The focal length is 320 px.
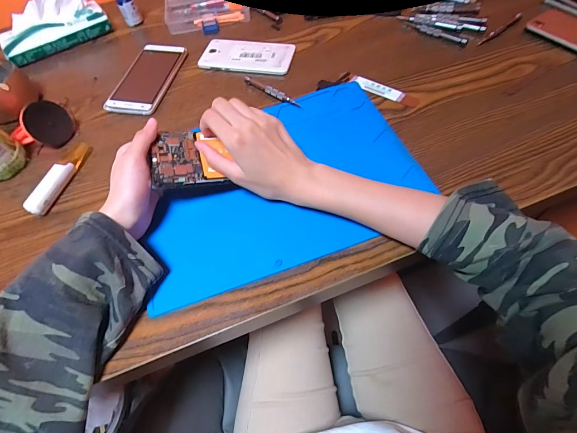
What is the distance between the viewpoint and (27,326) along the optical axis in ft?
0.839

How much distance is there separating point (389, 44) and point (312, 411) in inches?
22.09

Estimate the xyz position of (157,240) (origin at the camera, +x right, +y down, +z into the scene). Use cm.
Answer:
(-13.9, 2.6, 33.6)

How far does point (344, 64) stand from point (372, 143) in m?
0.163

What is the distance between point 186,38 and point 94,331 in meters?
0.486

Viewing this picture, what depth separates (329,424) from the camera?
45.6 centimetres

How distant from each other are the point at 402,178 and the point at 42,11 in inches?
25.48

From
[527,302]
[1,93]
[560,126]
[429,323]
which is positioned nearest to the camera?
[527,302]

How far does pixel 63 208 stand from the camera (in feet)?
1.242

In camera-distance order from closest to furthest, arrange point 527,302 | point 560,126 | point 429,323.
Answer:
point 527,302 → point 560,126 → point 429,323

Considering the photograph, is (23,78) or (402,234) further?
(23,78)

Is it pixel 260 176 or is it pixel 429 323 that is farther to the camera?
pixel 429 323

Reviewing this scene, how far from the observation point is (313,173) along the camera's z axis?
1.045ft

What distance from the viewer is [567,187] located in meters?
0.337

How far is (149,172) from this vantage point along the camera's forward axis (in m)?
0.318

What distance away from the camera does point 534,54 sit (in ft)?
1.516

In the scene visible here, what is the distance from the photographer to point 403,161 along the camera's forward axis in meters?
0.369

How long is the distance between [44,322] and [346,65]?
1.569 ft

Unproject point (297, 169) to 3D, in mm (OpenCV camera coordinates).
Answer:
(9, -47, 318)

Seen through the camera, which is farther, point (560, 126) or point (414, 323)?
point (414, 323)

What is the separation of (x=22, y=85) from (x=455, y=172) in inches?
23.71

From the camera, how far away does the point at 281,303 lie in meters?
0.298

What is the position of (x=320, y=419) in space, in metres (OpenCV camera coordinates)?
(0.046, 0.291, 0.453)
